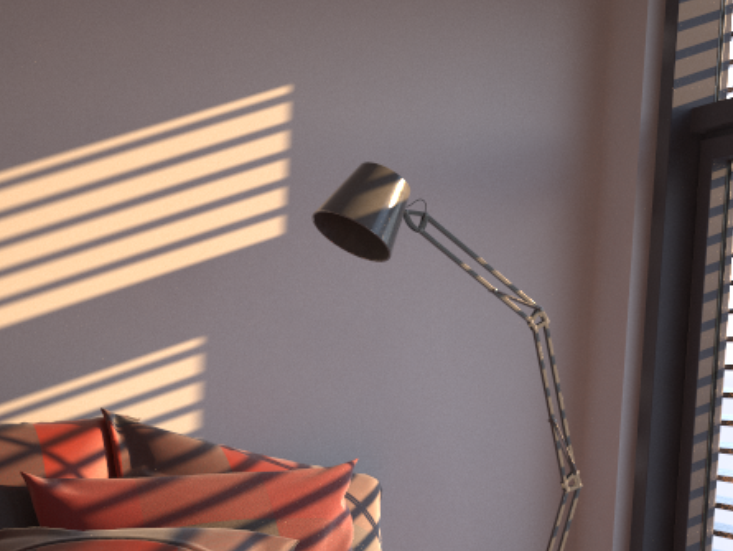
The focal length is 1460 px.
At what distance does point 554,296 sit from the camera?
13.1ft

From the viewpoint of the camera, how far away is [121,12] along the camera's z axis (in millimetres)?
3621

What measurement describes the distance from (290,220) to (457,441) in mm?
736

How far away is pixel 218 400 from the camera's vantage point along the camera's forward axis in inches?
144

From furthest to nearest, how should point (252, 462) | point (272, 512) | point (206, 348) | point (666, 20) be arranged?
point (666, 20) → point (206, 348) → point (252, 462) → point (272, 512)

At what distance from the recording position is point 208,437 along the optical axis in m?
3.65

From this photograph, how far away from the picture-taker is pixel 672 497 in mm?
3826

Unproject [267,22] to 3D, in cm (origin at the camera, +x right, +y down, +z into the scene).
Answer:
(-25, -63, 375)

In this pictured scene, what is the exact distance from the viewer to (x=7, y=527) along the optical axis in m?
3.02

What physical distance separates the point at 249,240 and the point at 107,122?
1.49ft

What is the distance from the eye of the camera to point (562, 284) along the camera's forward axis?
158 inches

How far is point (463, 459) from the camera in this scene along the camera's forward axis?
3.89 metres

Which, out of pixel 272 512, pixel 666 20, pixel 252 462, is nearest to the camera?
pixel 272 512

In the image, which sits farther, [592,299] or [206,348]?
[592,299]

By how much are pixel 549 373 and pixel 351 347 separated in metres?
0.57

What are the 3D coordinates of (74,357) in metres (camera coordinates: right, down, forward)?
(-0.71, 0.20, 3.54)

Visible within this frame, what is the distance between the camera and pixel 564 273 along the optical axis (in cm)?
402

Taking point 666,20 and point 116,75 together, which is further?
point 666,20

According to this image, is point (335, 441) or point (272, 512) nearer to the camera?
point (272, 512)

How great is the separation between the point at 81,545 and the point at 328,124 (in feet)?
4.84

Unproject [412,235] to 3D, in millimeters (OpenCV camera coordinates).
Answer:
(117, -101, 3868)

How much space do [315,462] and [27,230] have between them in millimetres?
939

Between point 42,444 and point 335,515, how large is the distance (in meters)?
0.69
